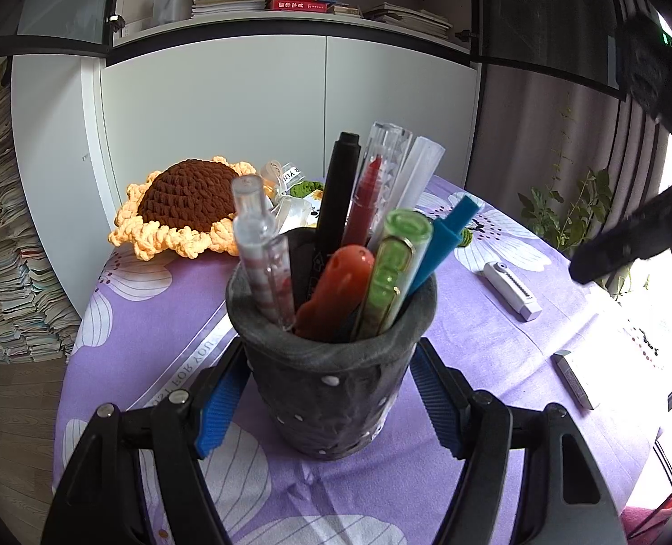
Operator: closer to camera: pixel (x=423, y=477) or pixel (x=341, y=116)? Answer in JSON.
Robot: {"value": "pixel (x=423, y=477)"}
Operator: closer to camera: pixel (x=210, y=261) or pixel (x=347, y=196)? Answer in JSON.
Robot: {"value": "pixel (x=347, y=196)"}
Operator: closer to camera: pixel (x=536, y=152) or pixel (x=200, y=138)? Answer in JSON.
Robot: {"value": "pixel (x=200, y=138)"}
